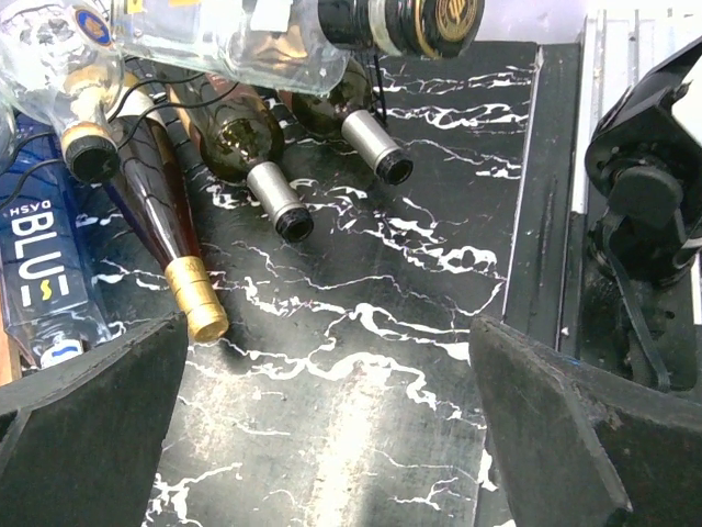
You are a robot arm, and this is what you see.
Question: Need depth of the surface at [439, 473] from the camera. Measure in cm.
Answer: 30.5

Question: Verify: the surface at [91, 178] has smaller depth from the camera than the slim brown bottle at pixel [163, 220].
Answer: yep

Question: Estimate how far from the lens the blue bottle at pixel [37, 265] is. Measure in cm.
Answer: 34.2

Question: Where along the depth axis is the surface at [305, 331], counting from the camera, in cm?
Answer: 37.0

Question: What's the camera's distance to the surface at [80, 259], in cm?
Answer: 35.5

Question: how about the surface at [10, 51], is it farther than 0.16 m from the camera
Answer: yep

